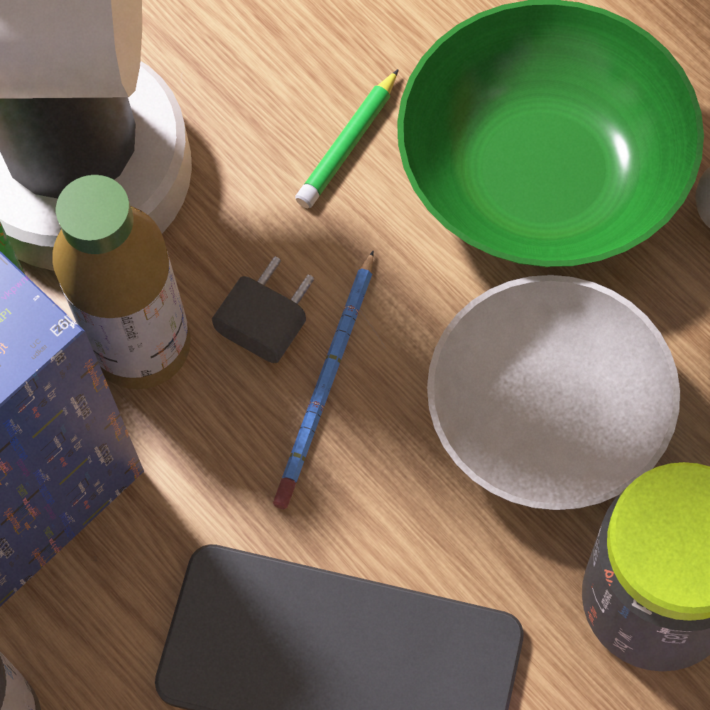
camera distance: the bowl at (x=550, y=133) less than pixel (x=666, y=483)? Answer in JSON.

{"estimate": false}

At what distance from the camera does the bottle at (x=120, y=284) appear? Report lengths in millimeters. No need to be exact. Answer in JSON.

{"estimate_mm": 742}

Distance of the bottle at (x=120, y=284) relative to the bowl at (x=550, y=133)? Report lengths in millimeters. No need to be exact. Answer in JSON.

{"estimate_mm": 255}

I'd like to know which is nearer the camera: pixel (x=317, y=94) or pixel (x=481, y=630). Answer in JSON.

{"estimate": "pixel (x=481, y=630)"}

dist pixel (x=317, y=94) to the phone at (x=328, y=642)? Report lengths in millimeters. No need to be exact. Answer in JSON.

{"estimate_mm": 287}

